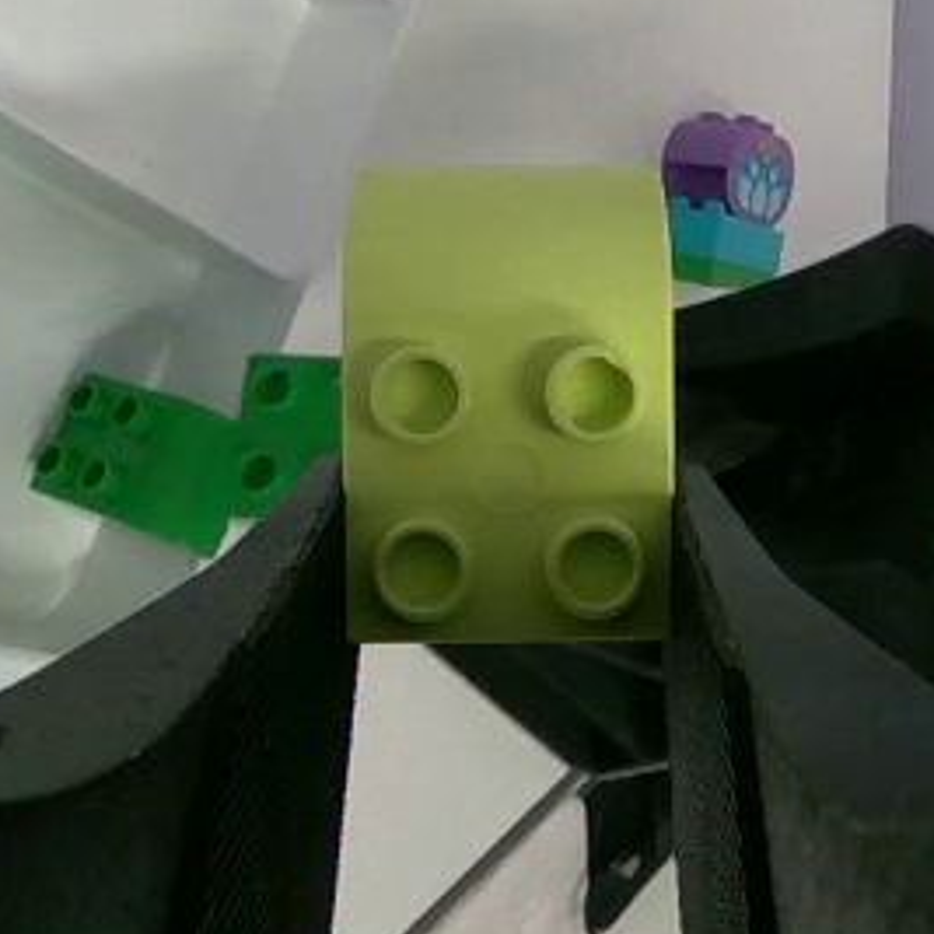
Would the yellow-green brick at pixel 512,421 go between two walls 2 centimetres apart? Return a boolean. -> false
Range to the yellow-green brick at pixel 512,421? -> approximately 12.8 centimetres
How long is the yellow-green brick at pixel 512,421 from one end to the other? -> approximately 4.5 centimetres
